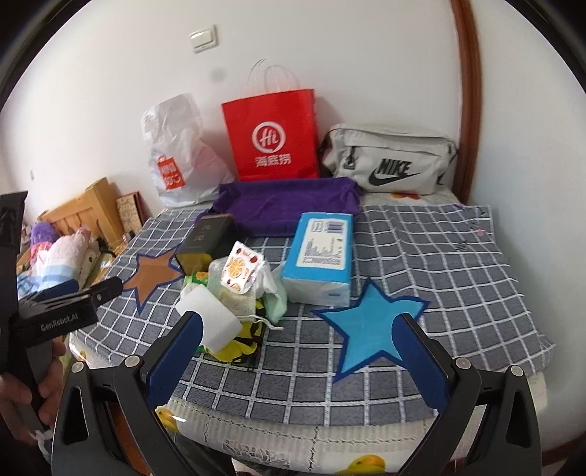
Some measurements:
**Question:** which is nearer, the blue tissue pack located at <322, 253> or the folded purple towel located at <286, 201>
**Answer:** The blue tissue pack.

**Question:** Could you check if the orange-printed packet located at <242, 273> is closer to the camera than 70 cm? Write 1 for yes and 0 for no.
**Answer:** 1

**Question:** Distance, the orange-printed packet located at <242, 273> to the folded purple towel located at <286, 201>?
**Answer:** 30.4 cm.

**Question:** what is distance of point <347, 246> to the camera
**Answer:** 32.1 cm.

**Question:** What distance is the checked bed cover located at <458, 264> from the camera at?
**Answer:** 33.2 cm.

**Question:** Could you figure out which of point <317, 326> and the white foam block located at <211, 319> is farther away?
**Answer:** Point <317, 326>.

